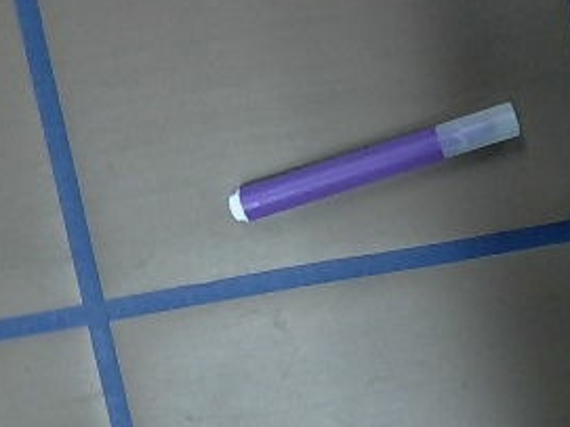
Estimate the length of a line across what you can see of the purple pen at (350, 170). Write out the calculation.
Physical span: about 13.3 cm
Endpoints: (230, 208), (517, 119)
Span in pixels = sqrt((517 - 230)^2 + (208 - 119)^2) = 300 px
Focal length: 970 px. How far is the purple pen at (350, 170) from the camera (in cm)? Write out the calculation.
Distance = focal length * physical span / span in pixels = 970 * 13.3 / 300 = 43.0 cm
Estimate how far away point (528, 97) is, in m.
0.436
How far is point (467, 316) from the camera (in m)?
0.452
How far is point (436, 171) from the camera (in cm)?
44.1
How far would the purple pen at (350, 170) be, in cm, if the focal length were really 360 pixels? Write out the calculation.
Distance = focal length * physical span / span in pixels = 360 * 13.3 / 300 = 16.0 cm
